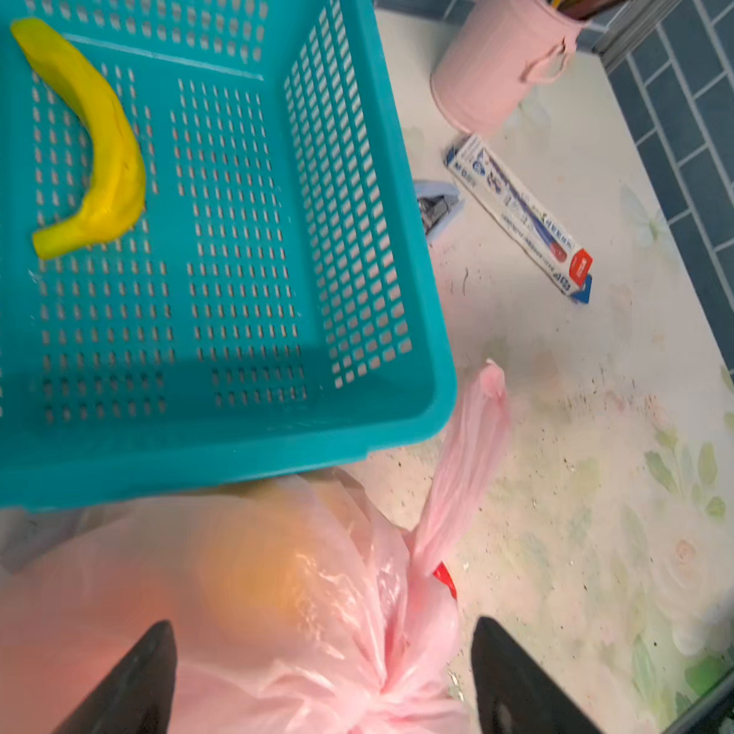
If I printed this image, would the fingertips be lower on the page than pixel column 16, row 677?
no
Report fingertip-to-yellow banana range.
0.266m
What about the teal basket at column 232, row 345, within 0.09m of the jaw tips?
no
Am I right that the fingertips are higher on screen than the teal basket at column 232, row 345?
no
